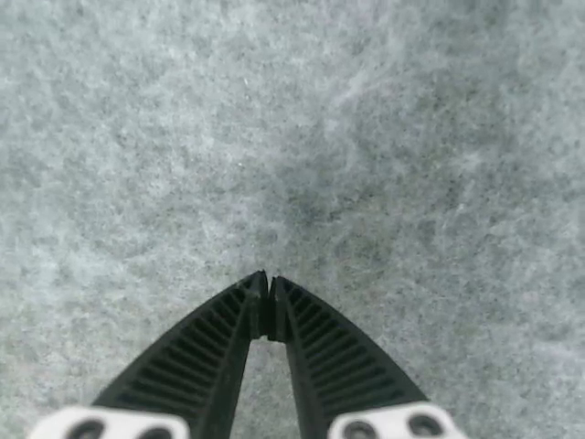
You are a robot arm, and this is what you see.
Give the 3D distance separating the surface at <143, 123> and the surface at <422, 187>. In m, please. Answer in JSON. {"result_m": 0.091}
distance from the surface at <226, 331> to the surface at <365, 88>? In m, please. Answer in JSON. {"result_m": 0.083}
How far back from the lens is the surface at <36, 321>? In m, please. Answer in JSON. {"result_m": 0.136}
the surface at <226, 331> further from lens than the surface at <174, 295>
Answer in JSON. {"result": false}
